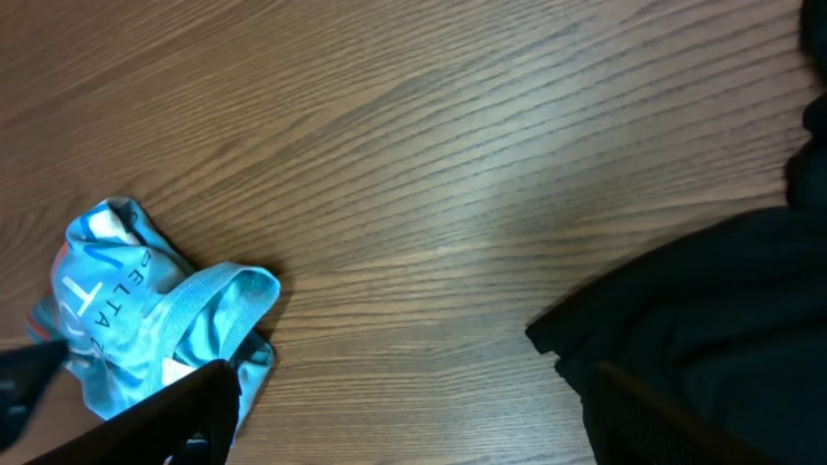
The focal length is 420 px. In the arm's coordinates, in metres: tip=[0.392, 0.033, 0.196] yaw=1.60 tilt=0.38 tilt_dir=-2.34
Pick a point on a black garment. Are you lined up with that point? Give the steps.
Black garment: pixel (702, 317)
Going straight down, the gripper lands at: (490, 235)
Gap right in the image ≈ 0.127 m
Gap up in the image ≈ -0.040 m
Image right, in the arm's axes = (cos(yaw), sin(yaw)) = (cos(1.60), sin(1.60)) = (-0.029, 1.000)
Image up, in the arm's axes = (-sin(yaw), cos(yaw)) = (-1.000, -0.029)
Move = gap right * image right + gap up * image up = 0.127 * (-0.029, 1.000) + (-0.040) * (-1.000, -0.029) = (0.036, 0.128) m
Goal = tip + move = (0.392, 0.033) + (0.036, 0.128) = (0.428, 0.161) m
Length of the move = sqrt(0.036^2 + 0.128^2) = 0.133 m
Lined up (within 0.02 m)? 0.133 >= 0.02, so no
